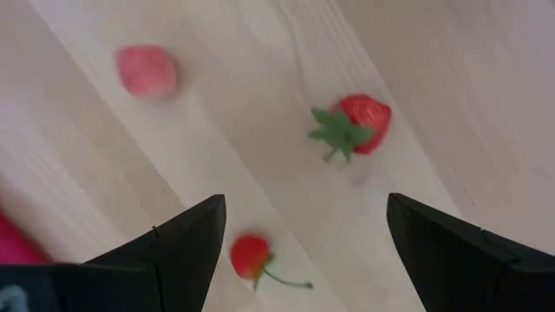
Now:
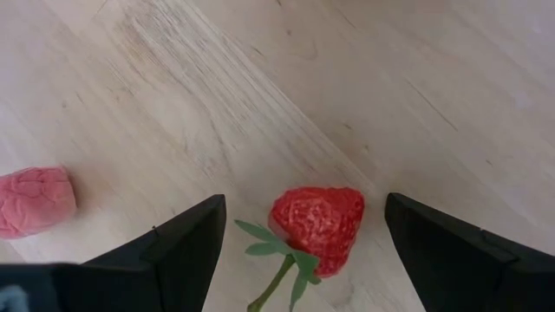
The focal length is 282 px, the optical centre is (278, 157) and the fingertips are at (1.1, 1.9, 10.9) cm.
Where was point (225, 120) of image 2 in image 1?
[305, 36]
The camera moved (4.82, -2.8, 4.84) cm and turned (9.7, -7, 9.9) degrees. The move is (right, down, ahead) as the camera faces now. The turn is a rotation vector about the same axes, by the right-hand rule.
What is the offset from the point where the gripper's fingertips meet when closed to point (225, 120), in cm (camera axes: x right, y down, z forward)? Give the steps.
Match in image 1: (305, 36)
Lens distortion: small
Corrected for the turn = (305, 36) rotated by (-9.7, 7, -9.9) degrees = (321, 82)
Shift in x = 321 - 225 = 96 px
Pixels from centre = 321 - 278 = 43 px
Depth = (focal length × move right - pixels from centre × move ahead) / shift = (282 × 4.82 - 43 × 4.84) / 96 = (1359.24 - 208.12) / 96 = 1151.12 / 96 = 12.0 cm
Right of the camera = (x - centre x) × depth / focal length = (225 - 278) × 12.0 / 282 = -2.3 cm
Down from the camera = (y - centre y) × depth / focal length = (120 - 157) × 12.0 / 282 = -1.6 cm
From the fingertips = (right, down, depth) - fingertips = (-2.3, -1.6, 12.0) - (1.1, 1.9, 10.9) = (-3.4, -3.5, 1.1) cm
Between the fingers? no
